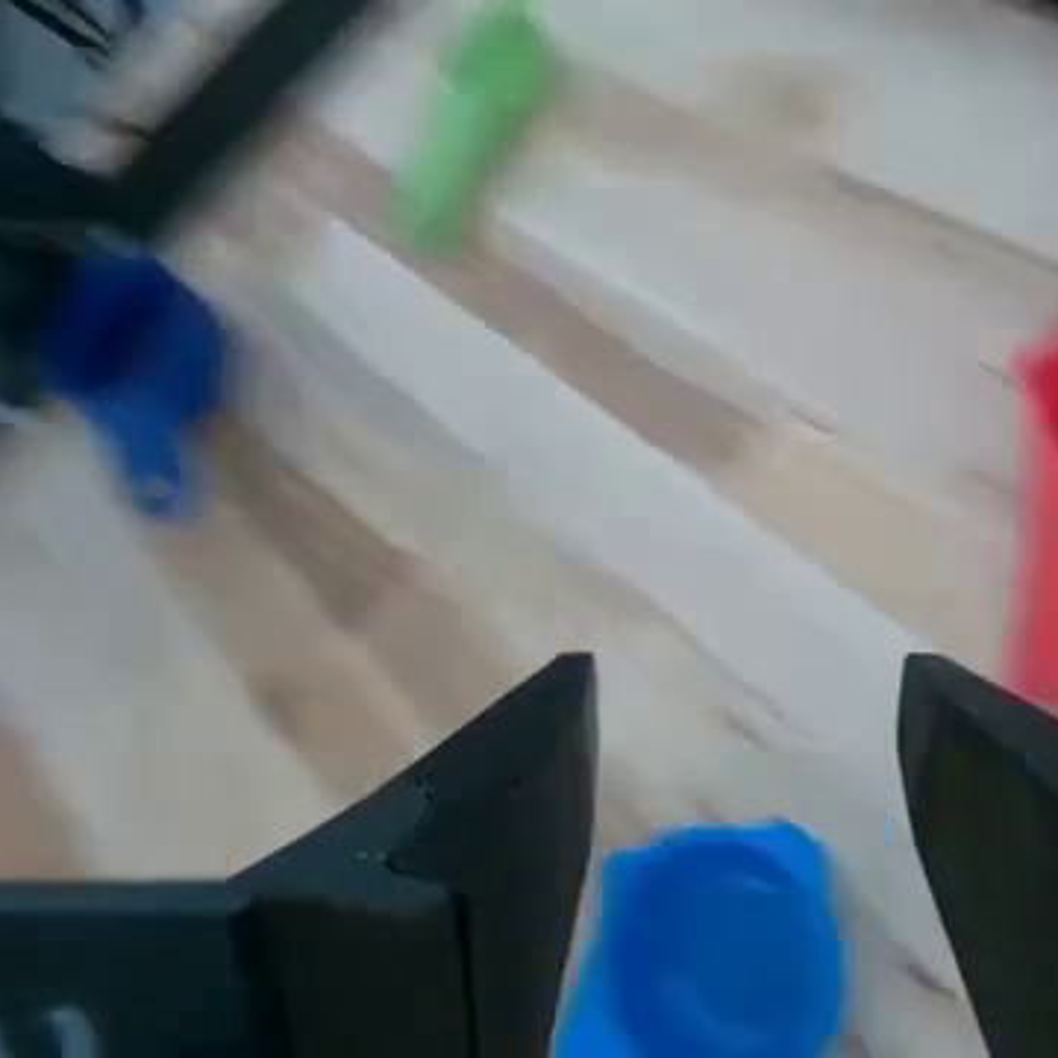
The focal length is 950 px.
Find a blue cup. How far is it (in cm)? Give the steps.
Pixel: (709, 941)
Edges: (592, 938), (841, 938)
Span in the image = 841 - 592 = 249 px
True span ≈ 6.7 cm
Depth = focal length * true span / span in the image = 950 * 6.7 / 249 = 25.6 cm
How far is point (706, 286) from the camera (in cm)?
37.3
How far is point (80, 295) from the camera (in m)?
0.455
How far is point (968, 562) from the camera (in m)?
0.292
